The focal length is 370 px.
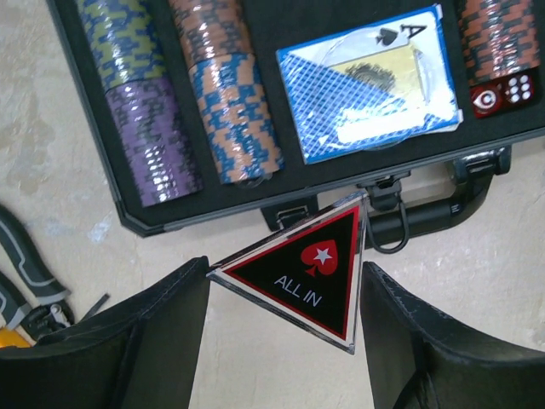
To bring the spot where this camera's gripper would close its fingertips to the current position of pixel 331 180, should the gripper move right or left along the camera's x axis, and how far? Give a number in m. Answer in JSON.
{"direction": "right", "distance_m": 0.030}

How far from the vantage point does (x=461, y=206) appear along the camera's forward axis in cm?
24.2

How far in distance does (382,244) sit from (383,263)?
0.093 ft

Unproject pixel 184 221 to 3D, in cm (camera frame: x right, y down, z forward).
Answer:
(-5.4, 1.0, 23.2)

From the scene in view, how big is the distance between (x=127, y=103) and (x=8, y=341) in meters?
0.229

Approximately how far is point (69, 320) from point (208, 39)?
0.816 ft

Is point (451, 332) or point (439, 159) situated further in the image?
point (439, 159)

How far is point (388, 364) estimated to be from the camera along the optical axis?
9.7 centimetres

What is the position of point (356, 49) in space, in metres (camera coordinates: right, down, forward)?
(0.045, -0.083, 0.193)

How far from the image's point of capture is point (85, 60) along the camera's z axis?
221mm

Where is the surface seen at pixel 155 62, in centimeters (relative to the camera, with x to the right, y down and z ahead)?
(-6.6, -8.0, 21.3)

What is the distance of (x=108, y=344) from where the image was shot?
0.071m

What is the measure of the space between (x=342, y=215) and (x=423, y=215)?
137 millimetres

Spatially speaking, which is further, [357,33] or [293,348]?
[293,348]

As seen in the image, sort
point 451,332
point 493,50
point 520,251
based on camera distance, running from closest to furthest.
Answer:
point 451,332
point 493,50
point 520,251

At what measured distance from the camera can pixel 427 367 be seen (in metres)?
0.068

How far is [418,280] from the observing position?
279mm

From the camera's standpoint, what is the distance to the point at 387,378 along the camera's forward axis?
0.100m

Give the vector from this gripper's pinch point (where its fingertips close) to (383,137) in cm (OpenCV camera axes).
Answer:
(5.7, -6.2, 5.2)

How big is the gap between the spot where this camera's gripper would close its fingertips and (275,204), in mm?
84

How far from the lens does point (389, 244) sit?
0.899 ft

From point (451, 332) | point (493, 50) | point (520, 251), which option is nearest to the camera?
point (451, 332)

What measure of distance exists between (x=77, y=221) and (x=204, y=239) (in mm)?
100

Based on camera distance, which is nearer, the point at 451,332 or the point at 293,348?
the point at 451,332

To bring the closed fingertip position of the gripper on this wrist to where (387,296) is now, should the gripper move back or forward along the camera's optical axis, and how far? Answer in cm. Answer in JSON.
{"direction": "back", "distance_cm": 4.8}

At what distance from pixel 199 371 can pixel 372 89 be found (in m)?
0.260

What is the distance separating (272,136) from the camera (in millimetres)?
213
